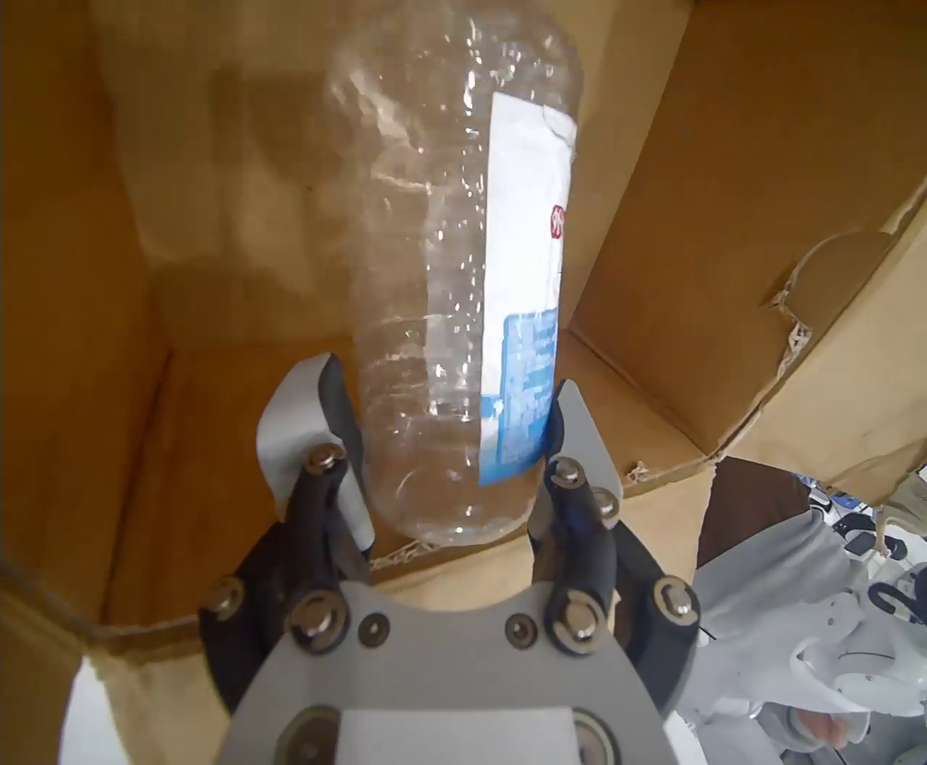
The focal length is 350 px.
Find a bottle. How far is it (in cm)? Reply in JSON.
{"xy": [450, 216], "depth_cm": 7.8}
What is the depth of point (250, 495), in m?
0.136
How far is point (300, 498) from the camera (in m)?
0.081
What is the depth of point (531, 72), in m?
0.070
